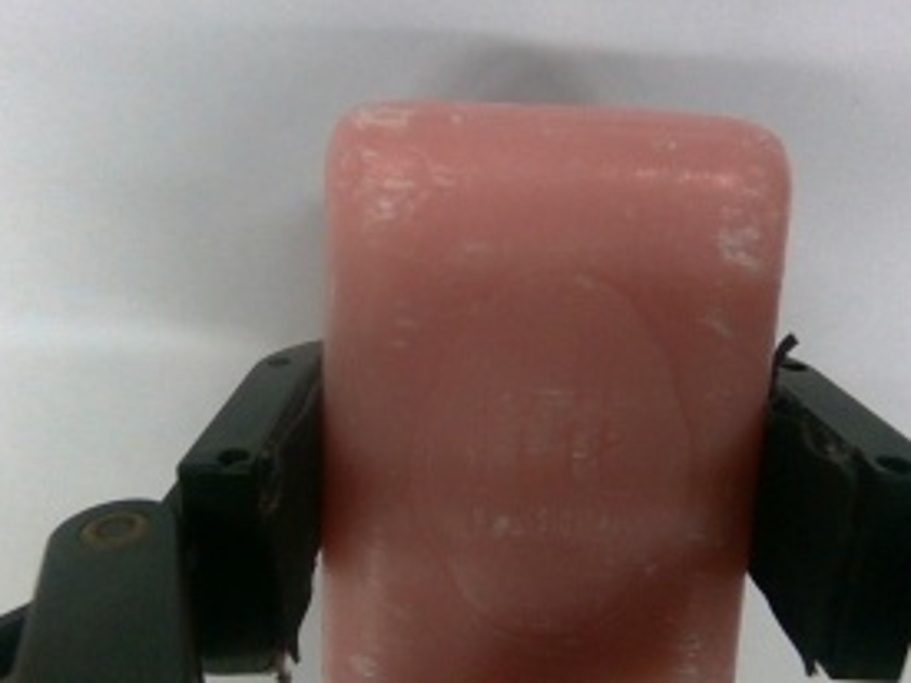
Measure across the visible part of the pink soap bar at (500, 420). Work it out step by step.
Actual size ≈ 4.6 cm
Opposite edges: (325, 415), (758, 428)
Size in pixels = sqrt((758 - 325)^2 + (428 - 415)^2) = 433 px
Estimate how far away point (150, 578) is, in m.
0.057
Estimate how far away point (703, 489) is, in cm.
7.4
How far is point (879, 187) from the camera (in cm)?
13.0
